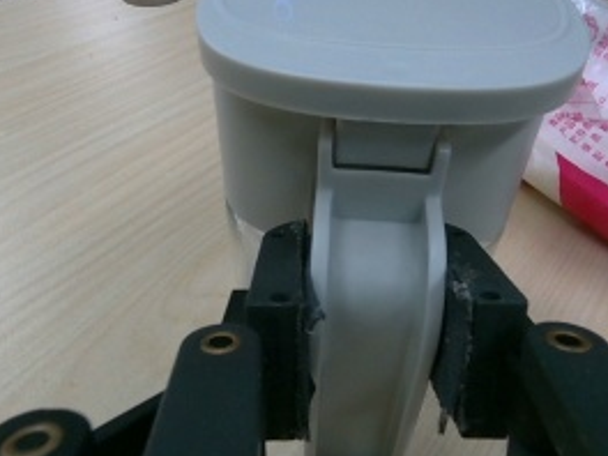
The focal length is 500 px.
the point at (123,305) camera distance (inches):
7.3
the point at (445,67) camera distance (inches):
3.0
the point at (590,286) camera distance (inches):
7.6
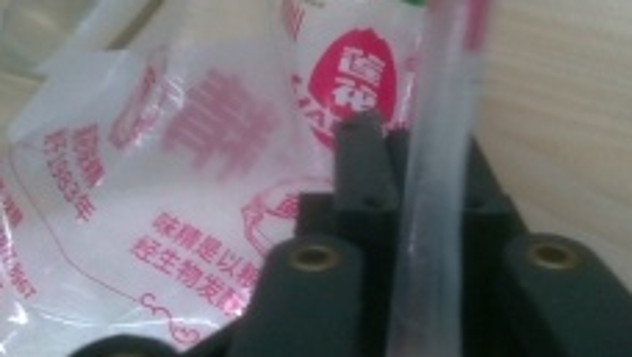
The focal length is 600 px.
the point at (525,352) camera distance (inches):
2.4
the point at (419,294) camera distance (inches):
3.0
the point at (345,56) camera distance (inches):
4.8
